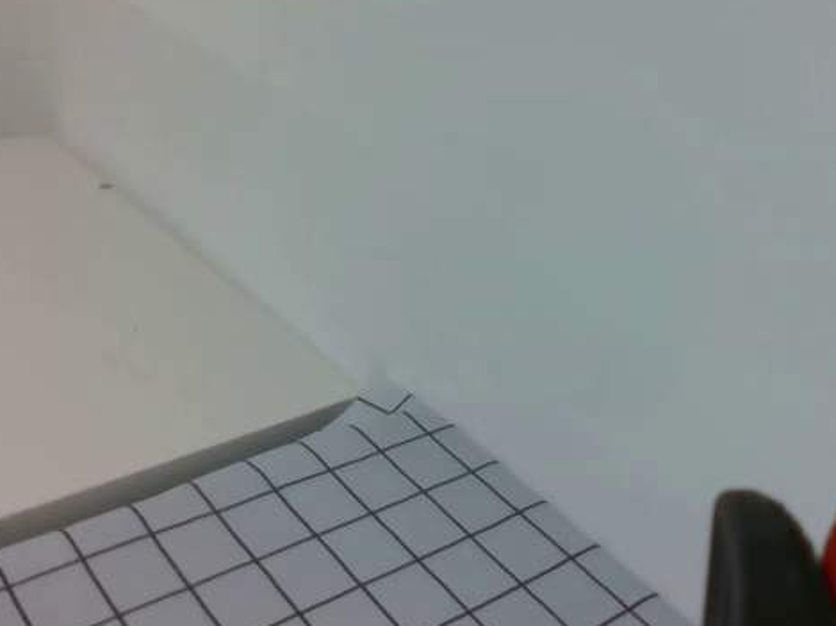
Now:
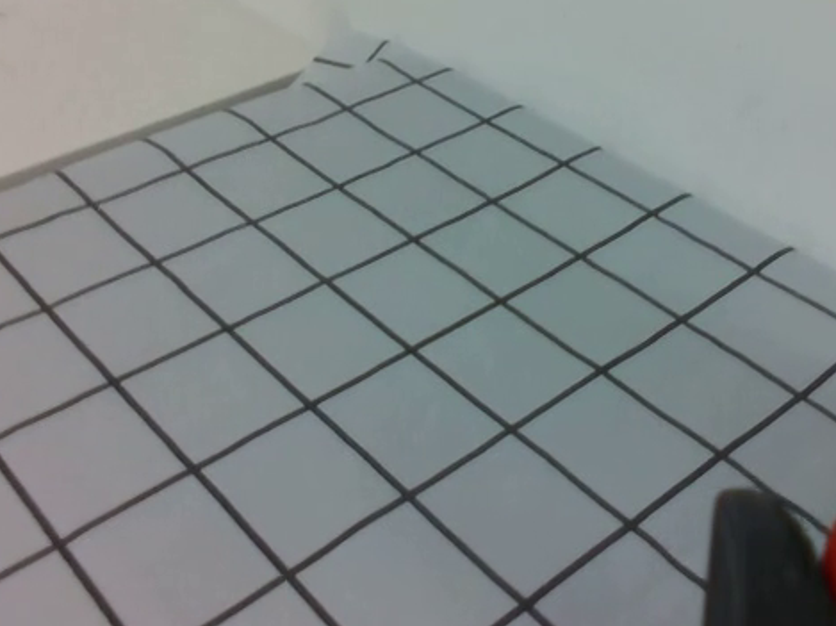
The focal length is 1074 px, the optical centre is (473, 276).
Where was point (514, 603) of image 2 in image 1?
out of view
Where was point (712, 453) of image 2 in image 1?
out of view
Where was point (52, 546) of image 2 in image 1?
out of view
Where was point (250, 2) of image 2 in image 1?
[317, 347]
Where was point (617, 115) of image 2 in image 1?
[556, 486]
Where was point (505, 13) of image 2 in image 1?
[492, 406]
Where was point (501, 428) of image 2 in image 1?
out of view
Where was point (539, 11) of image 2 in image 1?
[513, 412]
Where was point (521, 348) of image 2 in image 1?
out of view
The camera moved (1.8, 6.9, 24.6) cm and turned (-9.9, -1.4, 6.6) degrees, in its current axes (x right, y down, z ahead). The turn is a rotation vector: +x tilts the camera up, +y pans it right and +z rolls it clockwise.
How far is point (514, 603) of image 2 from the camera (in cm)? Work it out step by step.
Same point in image 1: out of view, so can't triangulate
Estimated depth ≈ 27.3 cm
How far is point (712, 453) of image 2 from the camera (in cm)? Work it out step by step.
Same point in image 1: out of view, so can't triangulate
Estimated depth ≈ 31.2 cm
